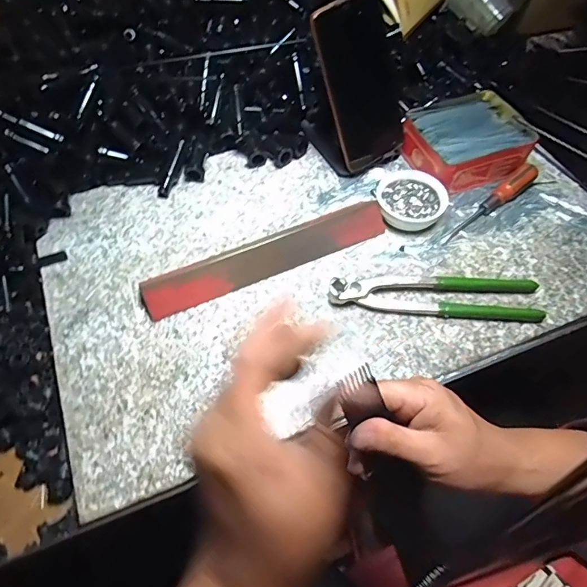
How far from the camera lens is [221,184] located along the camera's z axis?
53.6 cm

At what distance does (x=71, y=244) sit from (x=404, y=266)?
359 mm

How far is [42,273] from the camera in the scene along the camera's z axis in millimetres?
460

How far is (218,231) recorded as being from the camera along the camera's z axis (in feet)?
1.621

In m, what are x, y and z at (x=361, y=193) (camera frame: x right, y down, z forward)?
(0.078, -0.117, 0.526)

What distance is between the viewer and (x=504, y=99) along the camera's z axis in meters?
0.549

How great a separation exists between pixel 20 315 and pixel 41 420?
0.396 ft

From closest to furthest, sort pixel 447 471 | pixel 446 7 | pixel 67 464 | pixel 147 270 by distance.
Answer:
pixel 447 471 < pixel 67 464 < pixel 147 270 < pixel 446 7

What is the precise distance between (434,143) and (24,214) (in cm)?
46.3

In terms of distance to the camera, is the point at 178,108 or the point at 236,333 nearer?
the point at 236,333

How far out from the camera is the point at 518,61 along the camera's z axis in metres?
0.635

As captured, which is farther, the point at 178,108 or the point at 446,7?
the point at 446,7

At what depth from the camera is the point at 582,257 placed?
0.486 meters

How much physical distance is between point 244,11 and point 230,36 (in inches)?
1.62

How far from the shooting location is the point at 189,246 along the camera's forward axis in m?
0.481

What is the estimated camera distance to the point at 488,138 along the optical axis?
52.9 cm

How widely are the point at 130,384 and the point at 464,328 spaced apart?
1.034 feet

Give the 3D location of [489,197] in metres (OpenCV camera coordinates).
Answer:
(0.216, -0.106, 0.508)

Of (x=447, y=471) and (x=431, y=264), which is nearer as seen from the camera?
(x=447, y=471)

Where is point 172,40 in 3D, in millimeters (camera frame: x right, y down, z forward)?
(-148, -310, 543)

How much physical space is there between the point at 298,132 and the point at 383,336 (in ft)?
0.951

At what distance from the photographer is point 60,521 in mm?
354

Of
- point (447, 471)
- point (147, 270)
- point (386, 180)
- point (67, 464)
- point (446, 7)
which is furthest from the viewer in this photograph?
point (446, 7)
